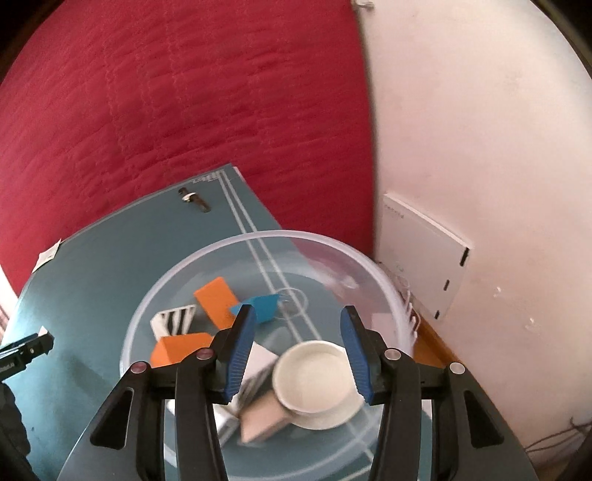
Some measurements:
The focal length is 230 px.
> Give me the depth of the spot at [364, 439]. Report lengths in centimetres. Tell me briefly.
I'd estimate 8.3 cm.
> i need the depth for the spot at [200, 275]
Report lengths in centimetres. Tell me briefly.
It's about 22.1 cm away.
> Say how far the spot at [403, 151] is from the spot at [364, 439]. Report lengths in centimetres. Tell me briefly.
Around 76.3 cm.
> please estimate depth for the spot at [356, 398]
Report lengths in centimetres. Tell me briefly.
Roughly 11.8 cm from the viewpoint.
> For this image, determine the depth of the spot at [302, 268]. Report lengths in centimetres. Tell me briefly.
Somewhere near 23.0 cm.
